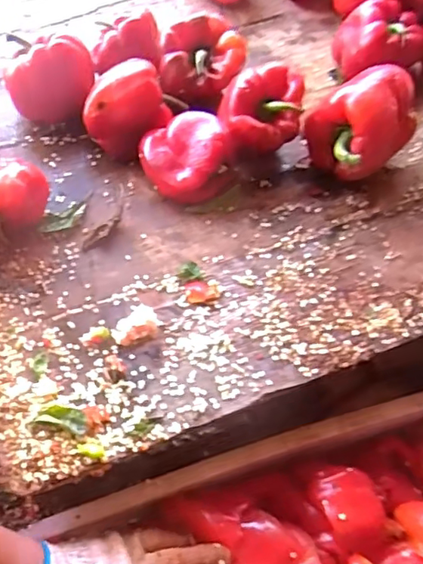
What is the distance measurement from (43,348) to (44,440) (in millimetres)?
86

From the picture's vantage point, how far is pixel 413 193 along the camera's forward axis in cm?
66.6

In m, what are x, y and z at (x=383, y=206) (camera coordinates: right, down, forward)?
(0.179, -0.080, 0.647)

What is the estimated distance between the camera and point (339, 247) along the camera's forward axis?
23.92 inches

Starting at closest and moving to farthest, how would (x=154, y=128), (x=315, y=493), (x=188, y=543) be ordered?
1. (x=188, y=543)
2. (x=315, y=493)
3. (x=154, y=128)

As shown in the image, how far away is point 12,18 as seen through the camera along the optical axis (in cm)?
73.1

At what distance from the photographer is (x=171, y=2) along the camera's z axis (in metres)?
0.813

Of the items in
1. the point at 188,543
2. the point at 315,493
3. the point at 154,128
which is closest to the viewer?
the point at 188,543

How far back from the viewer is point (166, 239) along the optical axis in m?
0.577

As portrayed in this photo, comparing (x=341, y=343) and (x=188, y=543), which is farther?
(x=341, y=343)

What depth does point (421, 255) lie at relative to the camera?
24.52 inches

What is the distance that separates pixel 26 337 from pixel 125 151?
24.6 centimetres

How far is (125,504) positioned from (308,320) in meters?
0.244

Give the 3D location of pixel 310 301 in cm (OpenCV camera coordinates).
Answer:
(9.1, 1.9, 56.7)

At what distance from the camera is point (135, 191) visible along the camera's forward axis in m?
0.601

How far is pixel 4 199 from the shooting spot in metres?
0.489

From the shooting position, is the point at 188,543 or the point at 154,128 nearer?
the point at 188,543

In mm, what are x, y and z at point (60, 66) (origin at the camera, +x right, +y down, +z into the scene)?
(-169, -238, 599)

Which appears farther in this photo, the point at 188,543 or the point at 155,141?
the point at 155,141

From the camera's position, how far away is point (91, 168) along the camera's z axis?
0.615 meters

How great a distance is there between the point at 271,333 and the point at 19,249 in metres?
0.260

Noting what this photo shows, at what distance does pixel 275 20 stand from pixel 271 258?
1.359ft

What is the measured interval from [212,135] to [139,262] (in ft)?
0.491
